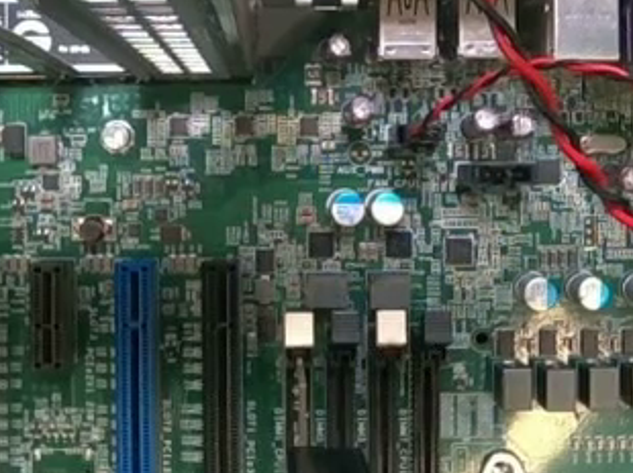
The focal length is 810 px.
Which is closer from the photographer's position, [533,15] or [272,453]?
[533,15]

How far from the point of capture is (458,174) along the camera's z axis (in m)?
0.195

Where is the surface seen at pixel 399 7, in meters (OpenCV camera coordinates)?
(0.019, -0.052, 0.179)

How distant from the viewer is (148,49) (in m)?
0.144

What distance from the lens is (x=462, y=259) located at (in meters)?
0.200

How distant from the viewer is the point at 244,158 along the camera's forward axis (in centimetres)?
19.6

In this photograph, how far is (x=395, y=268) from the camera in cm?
20.1

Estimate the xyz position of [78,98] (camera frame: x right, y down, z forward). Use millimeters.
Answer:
(-59, -34, 193)

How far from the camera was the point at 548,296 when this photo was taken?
194 millimetres

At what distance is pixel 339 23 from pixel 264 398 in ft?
0.308

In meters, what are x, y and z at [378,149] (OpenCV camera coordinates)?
(0.015, -0.022, 0.198)

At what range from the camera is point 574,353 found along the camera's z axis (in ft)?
0.667

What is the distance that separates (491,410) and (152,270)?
0.090m

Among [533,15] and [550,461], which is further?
[550,461]

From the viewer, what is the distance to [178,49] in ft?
0.473

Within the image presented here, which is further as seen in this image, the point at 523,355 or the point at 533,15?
the point at 523,355

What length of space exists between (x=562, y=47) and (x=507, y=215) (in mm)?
47

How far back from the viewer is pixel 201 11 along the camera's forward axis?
10.9cm

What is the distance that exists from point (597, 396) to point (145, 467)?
0.109 m

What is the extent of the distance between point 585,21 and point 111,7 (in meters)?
0.108

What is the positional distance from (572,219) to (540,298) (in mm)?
23
